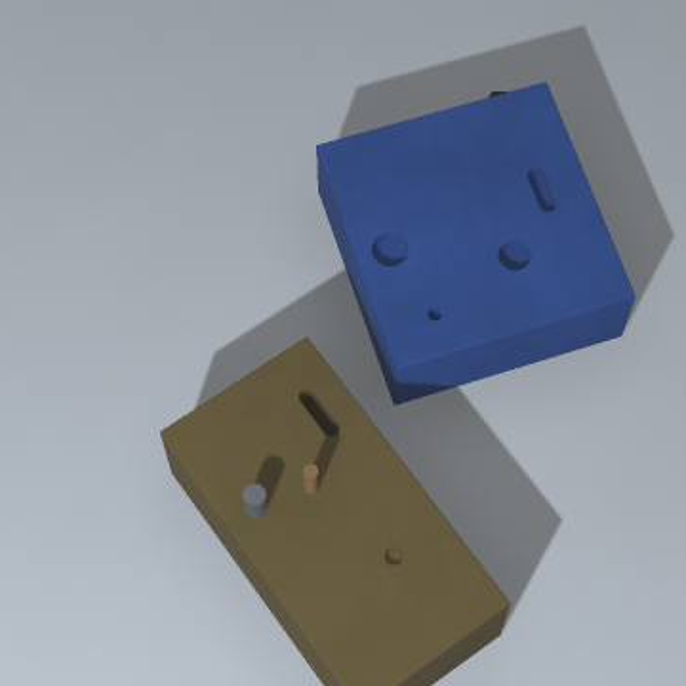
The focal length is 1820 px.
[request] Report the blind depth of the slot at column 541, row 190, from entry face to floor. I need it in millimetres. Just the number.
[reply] 6
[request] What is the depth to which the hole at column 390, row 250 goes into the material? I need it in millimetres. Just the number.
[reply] 6
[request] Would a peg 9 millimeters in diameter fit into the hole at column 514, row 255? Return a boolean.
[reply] True
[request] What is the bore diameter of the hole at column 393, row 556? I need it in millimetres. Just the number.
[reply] 9
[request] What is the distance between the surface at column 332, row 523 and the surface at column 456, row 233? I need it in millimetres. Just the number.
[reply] 167
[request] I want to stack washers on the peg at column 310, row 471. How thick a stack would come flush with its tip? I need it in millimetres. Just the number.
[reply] 23
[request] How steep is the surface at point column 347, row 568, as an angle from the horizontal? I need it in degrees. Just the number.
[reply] 0
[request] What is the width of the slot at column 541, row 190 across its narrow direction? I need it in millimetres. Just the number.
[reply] 9
